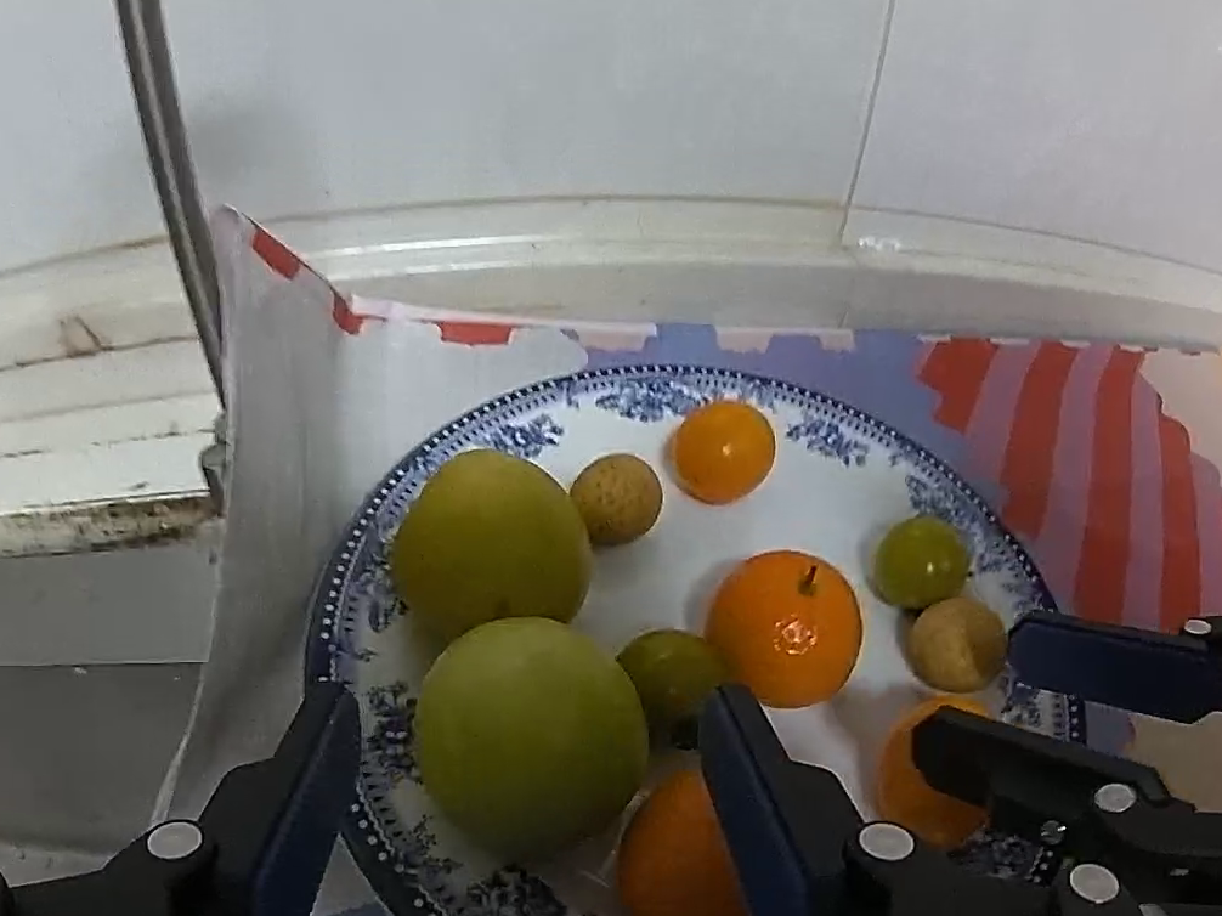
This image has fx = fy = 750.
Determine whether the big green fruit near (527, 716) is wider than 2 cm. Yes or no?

yes

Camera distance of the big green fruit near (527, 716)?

It's roughly 13.4 cm from the lens.

